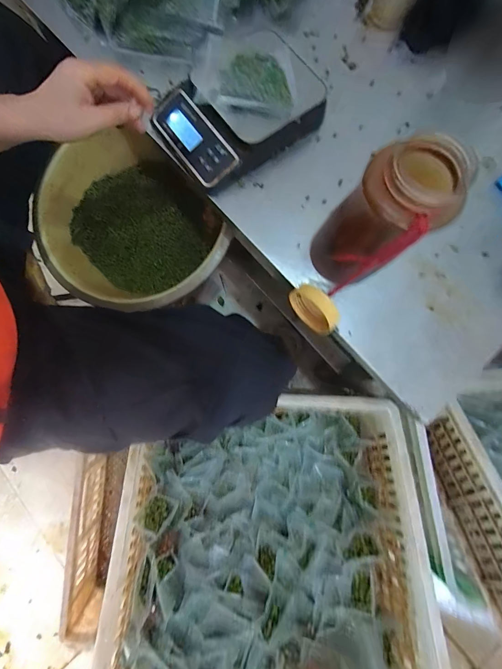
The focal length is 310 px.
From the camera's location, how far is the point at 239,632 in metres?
0.50

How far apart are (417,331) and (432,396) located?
0.08 meters

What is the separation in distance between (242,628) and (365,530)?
0.23 meters

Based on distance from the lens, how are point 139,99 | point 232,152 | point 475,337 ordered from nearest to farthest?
point 139,99, point 232,152, point 475,337

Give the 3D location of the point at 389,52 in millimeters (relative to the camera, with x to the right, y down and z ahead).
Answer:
(222, -461, 476)

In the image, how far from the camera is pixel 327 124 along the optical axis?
0.44 meters

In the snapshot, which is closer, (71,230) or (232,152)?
(232,152)

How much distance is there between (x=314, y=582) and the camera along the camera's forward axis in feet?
1.74

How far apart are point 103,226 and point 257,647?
723 mm

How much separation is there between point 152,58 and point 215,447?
0.64 m

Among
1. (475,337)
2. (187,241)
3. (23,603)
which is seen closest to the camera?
(475,337)

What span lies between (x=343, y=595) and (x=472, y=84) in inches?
42.21

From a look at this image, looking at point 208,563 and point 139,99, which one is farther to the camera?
point 208,563

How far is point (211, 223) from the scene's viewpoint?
2.021 feet

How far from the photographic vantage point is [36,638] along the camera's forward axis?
29.89 inches

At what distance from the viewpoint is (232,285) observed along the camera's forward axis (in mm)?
846

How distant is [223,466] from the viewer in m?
0.57

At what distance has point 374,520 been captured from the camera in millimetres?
552

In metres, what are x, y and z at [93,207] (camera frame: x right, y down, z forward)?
(-0.321, -0.261, 0.581)

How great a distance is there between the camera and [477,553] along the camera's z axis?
579mm

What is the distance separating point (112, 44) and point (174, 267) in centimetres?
36.8

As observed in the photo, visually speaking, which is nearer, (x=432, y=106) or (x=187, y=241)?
(x=432, y=106)

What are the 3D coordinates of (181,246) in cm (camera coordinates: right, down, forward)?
(-14.5, -18.3, 60.8)
